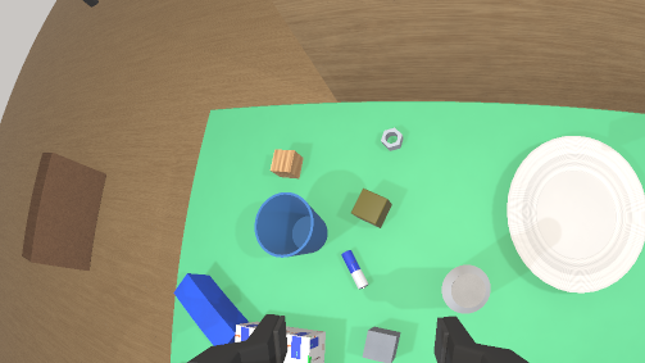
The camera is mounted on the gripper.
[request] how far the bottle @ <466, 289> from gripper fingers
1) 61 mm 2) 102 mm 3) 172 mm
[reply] 3
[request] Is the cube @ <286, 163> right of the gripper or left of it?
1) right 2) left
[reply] 2
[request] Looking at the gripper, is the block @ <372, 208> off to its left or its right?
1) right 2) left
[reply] 1
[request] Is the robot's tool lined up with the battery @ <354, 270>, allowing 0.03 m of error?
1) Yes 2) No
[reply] 2
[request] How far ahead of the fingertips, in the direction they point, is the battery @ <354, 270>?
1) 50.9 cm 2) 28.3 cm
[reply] 2
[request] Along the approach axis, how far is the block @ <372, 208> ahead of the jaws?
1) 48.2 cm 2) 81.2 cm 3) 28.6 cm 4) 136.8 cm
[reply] 3
